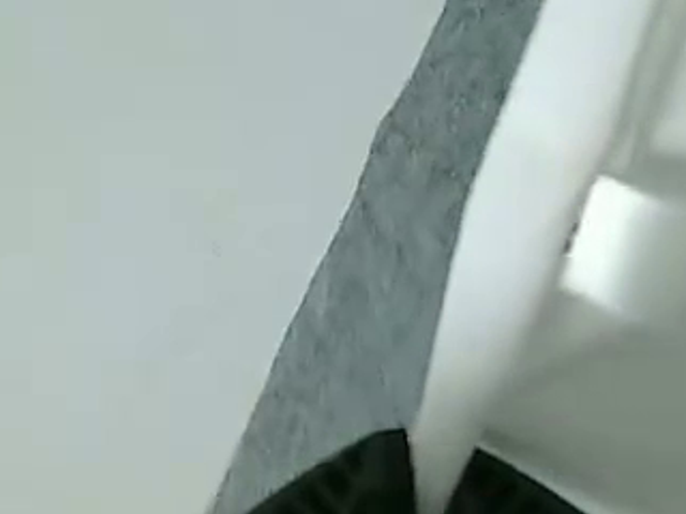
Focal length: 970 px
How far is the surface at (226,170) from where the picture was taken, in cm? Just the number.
38.1
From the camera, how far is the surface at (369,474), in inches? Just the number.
4.7
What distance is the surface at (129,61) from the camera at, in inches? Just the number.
13.5
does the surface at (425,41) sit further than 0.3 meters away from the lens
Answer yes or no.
Yes
